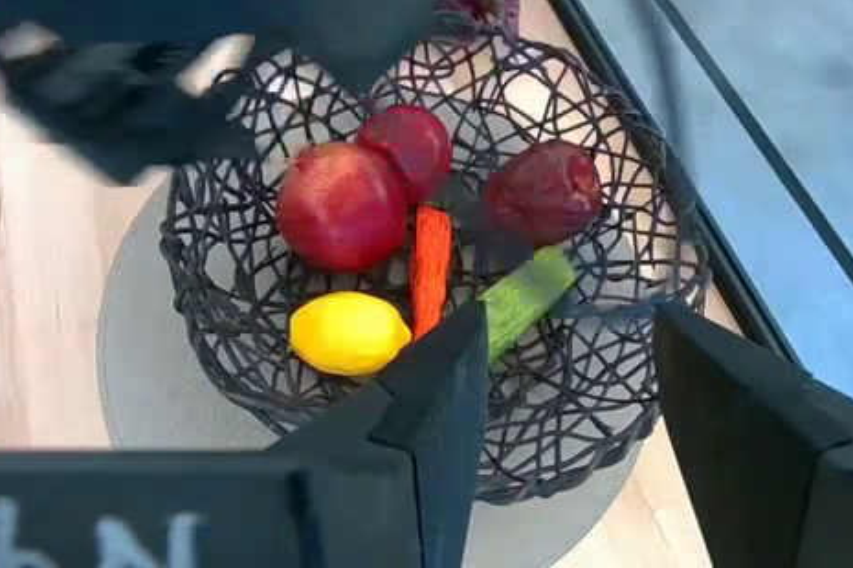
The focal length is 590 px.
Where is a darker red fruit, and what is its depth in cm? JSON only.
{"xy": [542, 185], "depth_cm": 40.0}
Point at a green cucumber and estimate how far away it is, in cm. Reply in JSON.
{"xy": [523, 297], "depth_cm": 39.3}
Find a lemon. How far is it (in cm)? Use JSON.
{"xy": [349, 330], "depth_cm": 34.9}
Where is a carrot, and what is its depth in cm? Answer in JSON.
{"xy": [432, 266], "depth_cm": 39.3}
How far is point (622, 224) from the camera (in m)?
0.447
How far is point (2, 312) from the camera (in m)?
0.347
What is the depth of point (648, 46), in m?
2.132
